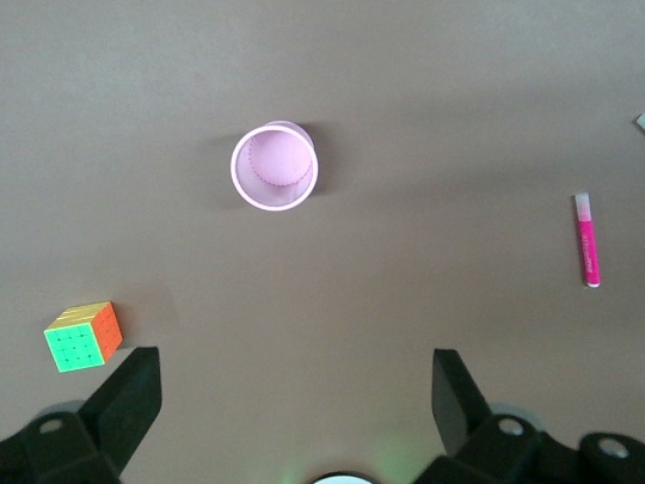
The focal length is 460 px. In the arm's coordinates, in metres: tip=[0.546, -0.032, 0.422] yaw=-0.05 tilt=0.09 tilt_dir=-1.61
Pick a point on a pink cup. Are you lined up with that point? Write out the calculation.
Pink cup: pixel (272, 166)
Where the gripper would land: (317, 190)
Gap right in the image: about -0.054 m
Gap up in the image: about 0.032 m
Image right, in the arm's axes = (cos(yaw), sin(yaw)) = (cos(-0.05), sin(-0.05)) = (0.999, -0.050)
Image up, in the arm's axes = (-sin(yaw), cos(yaw)) = (0.050, 0.999)
Move = gap right * image right + gap up * image up = -0.054 * (0.999, -0.050) + 0.032 * (0.050, 0.999) = (-0.052, 0.035) m
Target = tip + move = (0.546, -0.032) + (-0.052, 0.035) = (0.494, 0.003) m
Length of the move = sqrt((-0.052)^2 + 0.035^2) = 0.063 m
Lined up (within 0.02 m)? 0.063 >= 0.02, so no
